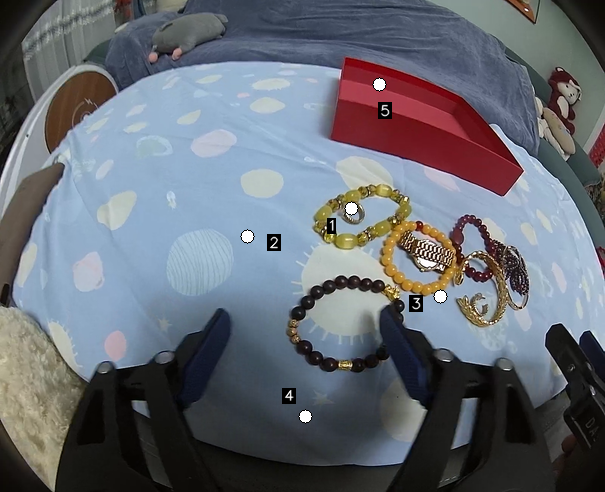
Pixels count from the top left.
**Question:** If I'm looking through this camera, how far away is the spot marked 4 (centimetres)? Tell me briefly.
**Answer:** Looks like 10 cm.

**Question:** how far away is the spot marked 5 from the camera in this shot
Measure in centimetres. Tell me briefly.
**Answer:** 34 cm.

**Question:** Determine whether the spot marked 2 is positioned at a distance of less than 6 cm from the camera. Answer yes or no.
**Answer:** no

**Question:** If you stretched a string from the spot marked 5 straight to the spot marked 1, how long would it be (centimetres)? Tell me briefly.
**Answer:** Roughly 33 cm.

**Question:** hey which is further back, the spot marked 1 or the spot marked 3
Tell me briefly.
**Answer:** The spot marked 1 sits farther back.

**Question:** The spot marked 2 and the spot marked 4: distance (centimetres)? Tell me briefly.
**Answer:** Close to 12 cm.

